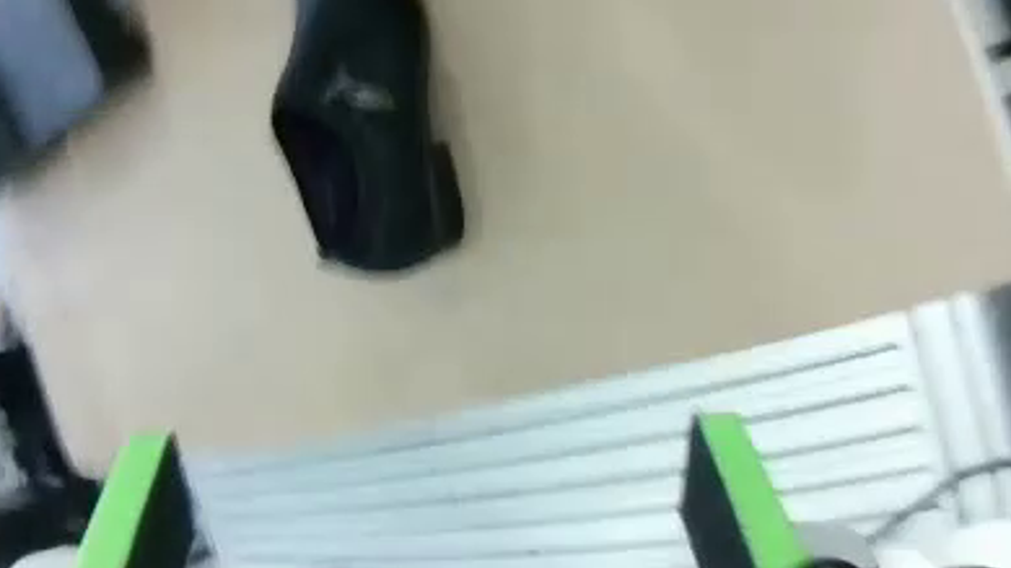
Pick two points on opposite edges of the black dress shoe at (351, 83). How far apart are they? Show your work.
Physical span ≈ 10.3 cm
Edge pixels: (275, 98), (427, 69)
Span in the image = √((427 - 275)² + (98 - 69)²) = 155 px
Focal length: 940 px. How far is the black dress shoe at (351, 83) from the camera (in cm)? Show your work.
Depth = focal length × physical span / span in the image = 940 × 10.3 / 155 = 62.5 cm
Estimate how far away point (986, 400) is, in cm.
52.2
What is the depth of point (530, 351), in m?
0.612
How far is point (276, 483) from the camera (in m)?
1.104
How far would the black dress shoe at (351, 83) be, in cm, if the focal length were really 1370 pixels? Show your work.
Depth = focal length × physical span / span in the image = 1370 × 10.3 / 155 = 91.0 cm
